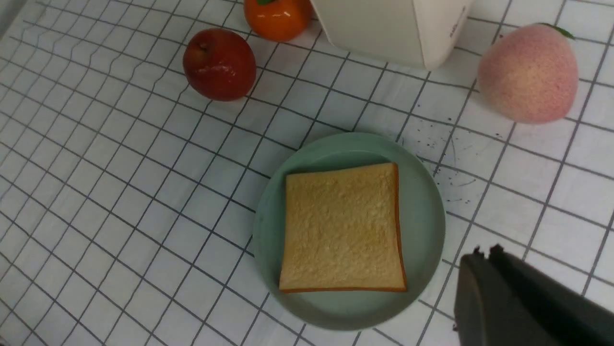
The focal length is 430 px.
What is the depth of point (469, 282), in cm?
9.7
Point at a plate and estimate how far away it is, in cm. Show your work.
Location: (355, 310)
Edges: (299, 318), (398, 145)
Size in the image = sqrt((398 - 299)^2 + (318 - 145)^2) = 199 px
Physical size: about 18.9 cm
Depth = focal length * physical size / size in the image = 430 * 18.9 / 199 = 40.8 cm
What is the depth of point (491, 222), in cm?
39.0
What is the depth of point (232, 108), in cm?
55.1
